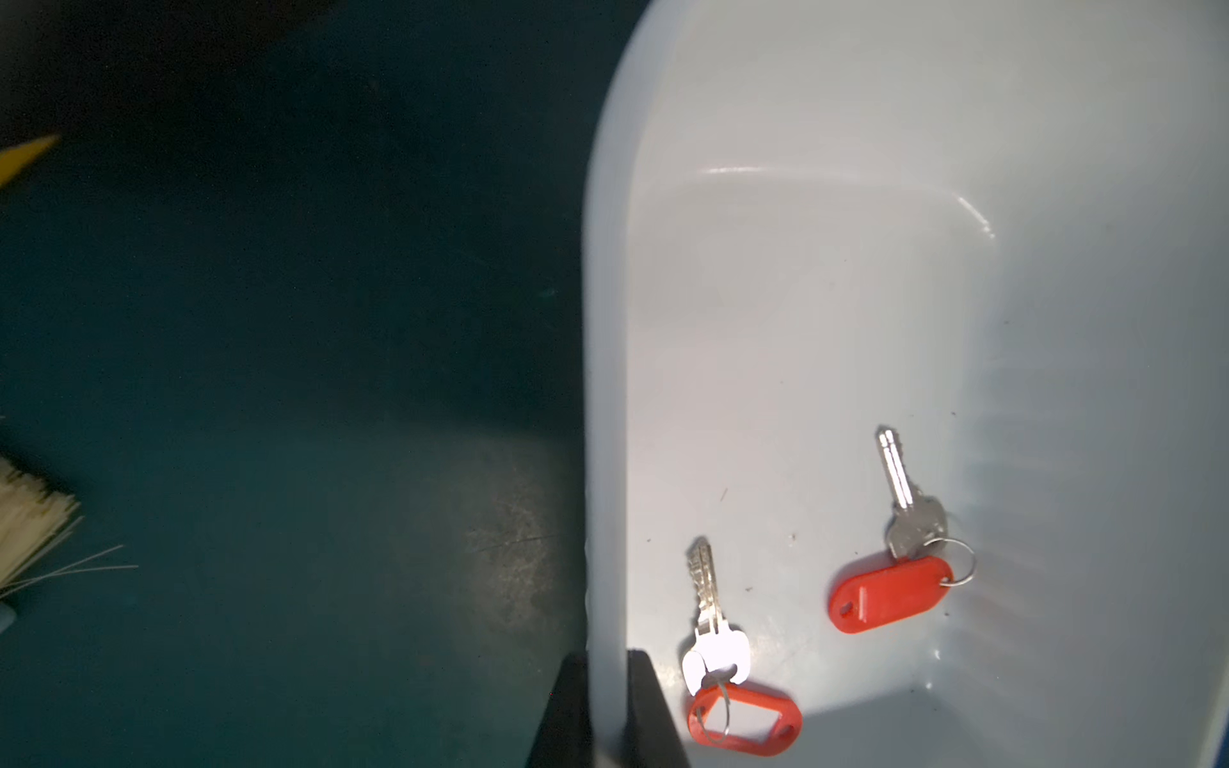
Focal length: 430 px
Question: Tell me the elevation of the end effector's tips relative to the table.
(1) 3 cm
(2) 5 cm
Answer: 2

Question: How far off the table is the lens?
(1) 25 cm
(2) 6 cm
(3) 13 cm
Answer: 3

